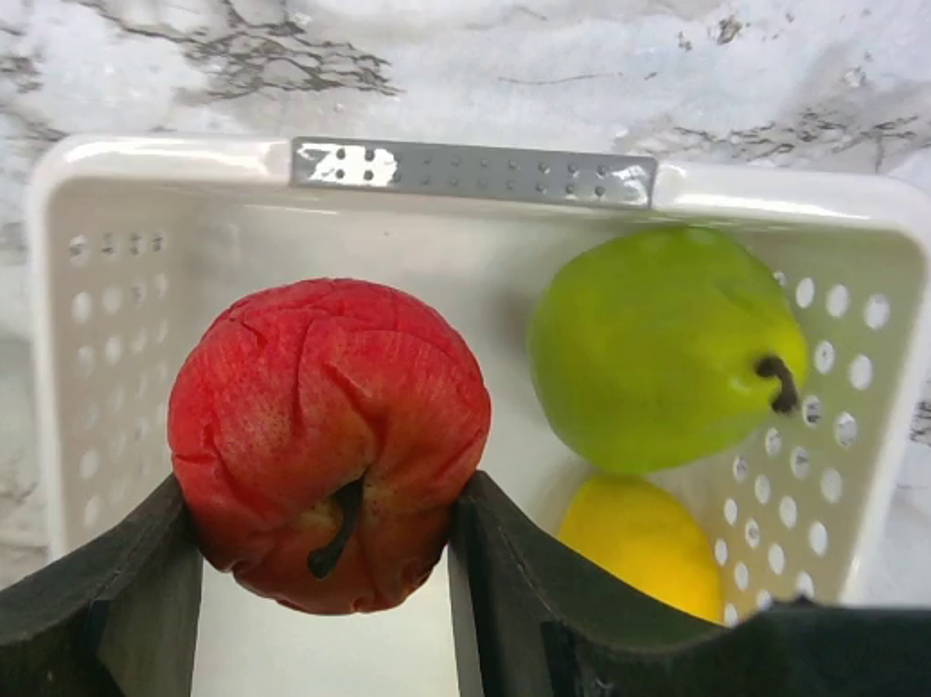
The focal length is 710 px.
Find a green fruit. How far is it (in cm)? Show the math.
Location: (665, 342)
Edge pixels: (539, 399), (784, 294)
Size in the image = sqrt((784 - 539)**2 + (399 - 294)**2) = 267 px
Physical size ~ 6.5 cm
Depth = focal length * physical size / size in the image = 710 * 6.5 / 267 = 17.3 cm
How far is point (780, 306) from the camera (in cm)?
16.5
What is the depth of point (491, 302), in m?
0.243
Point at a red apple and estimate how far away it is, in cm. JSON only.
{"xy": [331, 410], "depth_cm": 11.6}
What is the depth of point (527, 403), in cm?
25.0
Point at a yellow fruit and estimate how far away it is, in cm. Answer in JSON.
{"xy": [622, 523], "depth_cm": 22.0}
